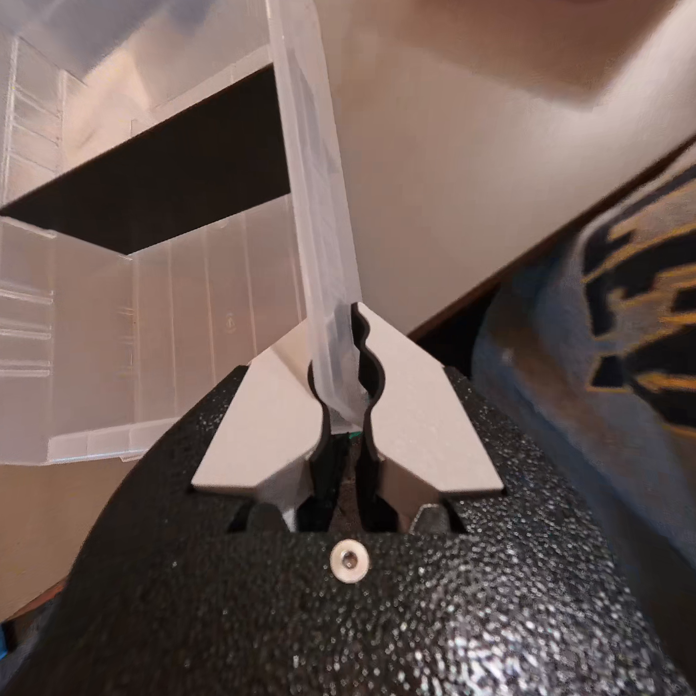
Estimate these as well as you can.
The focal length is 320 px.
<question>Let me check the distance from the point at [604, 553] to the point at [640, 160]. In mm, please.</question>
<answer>294</answer>
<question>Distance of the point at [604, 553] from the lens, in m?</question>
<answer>0.056</answer>
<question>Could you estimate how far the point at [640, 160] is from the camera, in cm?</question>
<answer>22.8</answer>
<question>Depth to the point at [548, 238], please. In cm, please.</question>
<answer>23.7</answer>
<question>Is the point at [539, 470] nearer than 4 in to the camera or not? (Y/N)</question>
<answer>Y</answer>
